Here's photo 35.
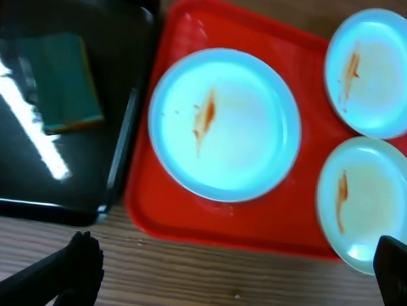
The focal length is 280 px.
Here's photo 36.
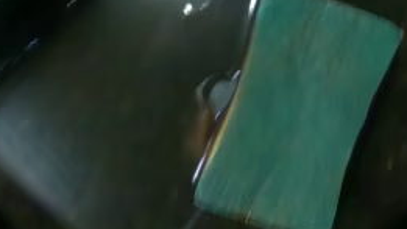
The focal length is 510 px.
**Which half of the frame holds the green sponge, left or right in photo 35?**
Left

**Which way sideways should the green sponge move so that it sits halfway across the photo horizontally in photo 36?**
Left

